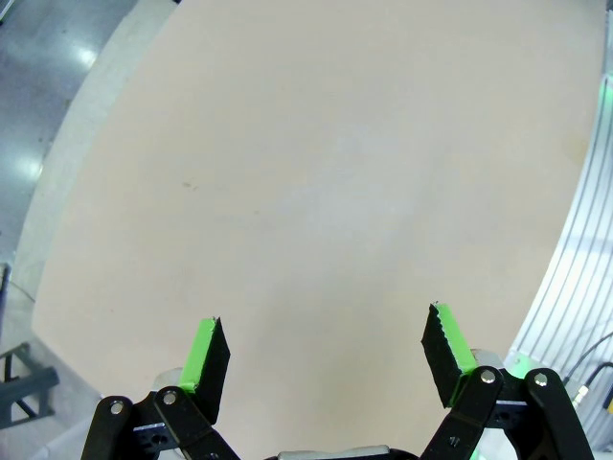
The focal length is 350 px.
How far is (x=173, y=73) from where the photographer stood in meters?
0.402

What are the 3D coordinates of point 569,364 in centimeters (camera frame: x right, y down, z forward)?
(47.4, 23.3, 46.7)

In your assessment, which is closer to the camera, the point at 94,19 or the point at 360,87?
the point at 360,87

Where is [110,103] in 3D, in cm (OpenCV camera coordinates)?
(-92.7, -62.5, 138.4)

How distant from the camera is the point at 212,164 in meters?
0.392

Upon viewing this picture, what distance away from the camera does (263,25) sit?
393mm

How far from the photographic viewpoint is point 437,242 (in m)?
0.365

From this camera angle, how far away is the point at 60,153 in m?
1.406

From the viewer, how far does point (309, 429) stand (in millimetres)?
370

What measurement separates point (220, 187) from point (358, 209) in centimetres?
15.8

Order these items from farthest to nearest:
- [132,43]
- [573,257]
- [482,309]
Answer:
[132,43], [573,257], [482,309]

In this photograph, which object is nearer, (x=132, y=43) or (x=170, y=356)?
(x=170, y=356)

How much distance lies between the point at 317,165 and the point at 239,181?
0.295 feet

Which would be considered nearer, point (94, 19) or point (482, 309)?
point (482, 309)

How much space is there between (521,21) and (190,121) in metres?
0.481

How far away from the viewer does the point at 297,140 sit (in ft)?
1.258

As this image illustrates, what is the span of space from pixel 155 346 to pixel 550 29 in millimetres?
706

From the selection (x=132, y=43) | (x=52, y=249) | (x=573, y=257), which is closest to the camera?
(x=52, y=249)

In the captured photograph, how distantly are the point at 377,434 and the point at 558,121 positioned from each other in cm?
45.9

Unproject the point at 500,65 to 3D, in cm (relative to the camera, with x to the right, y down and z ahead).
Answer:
(25.1, -21.9, 36.3)

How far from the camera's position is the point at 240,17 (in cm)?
39.7

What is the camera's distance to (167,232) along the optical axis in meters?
0.393

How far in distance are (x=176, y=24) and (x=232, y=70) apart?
13.0 cm
